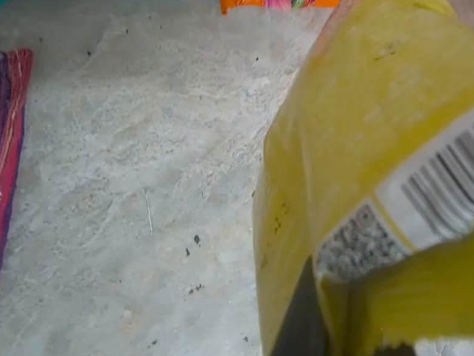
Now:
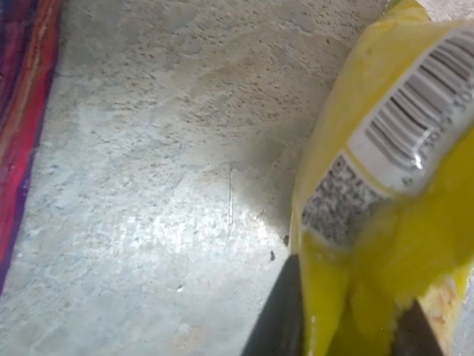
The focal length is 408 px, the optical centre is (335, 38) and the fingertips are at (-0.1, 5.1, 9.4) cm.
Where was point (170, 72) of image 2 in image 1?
[95, 134]
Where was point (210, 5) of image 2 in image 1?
[116, 90]
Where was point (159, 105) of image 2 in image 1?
[90, 156]
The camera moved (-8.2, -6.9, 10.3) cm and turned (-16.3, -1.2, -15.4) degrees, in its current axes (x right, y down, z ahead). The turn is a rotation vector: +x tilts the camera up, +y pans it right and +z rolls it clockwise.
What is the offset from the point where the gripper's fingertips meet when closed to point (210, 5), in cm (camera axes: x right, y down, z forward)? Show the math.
In image 1: (116, 90)
Lens distortion: small, but non-square pixels can throw off triangulation
Estimated depth ≈ 15.5 cm
Right of the camera = (x − centre x) × depth ÷ focal length = (210 − 335) × 15.5 ÷ 408 = -4.7 cm
Down from the camera = (y − centre y) × depth ÷ focal length = (5 − 38) × 15.5 ÷ 408 = -1.3 cm
From the fingertips = (right, down, depth) − fingertips = (-4.7, -1.3, 15.5) − (-0.1, 5.1, 9.4) = (-4.6, -6.4, 6.1) cm
Between the fingers? no
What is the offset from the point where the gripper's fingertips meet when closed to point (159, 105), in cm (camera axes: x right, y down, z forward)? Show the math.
In image 1: (90, 156)
Lens distortion: small
Corrected for the turn = (90, 156) rotated by (16.3, 1.2, 15.4) degrees = (99, -28)
Shift in y = -28 − 105 = -133 px
Pixels from centre = -28 − 38 = -66 px
Depth = (focal length × move down − pixels from centre × move ahead) ÷ shift = (408 × (-6.9) − (-66) × 10.3) ÷ (-133) = (-2815.2 − (-679.8)) ÷ (-133) = -2135.4 ÷ (-133) = 16.1 cm
Right of the camera ≈ -6.9 cm
Down from the camera ≈ 2.4 cm
From the fingertips = (right, down, depth) − fingertips = (-6.9, 2.4, 16.1) − (-0.1, 5.1, 9.4) = (-6.8, -2.7, 6.7) cm
Between the fingers? no
